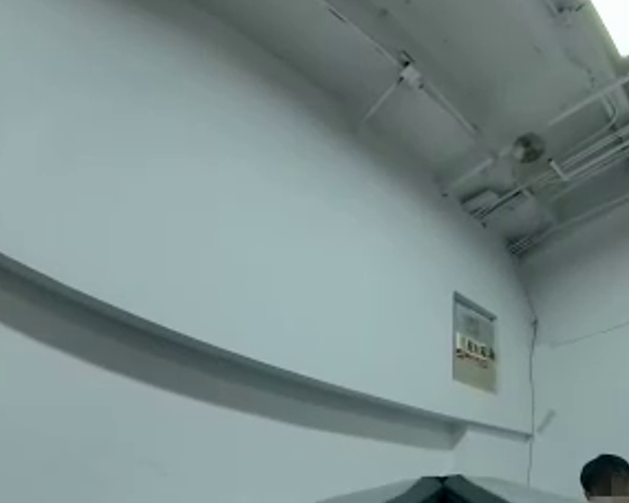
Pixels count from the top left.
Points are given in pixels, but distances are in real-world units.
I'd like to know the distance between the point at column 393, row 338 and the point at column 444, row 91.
It comes to 152 cm.

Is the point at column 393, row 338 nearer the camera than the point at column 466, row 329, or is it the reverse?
The point at column 393, row 338 is closest.

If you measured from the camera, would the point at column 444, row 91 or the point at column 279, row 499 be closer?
The point at column 279, row 499.

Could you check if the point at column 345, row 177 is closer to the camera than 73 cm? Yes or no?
no

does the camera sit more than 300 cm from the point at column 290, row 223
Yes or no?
no

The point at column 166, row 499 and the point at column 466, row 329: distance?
About 174 cm apart.

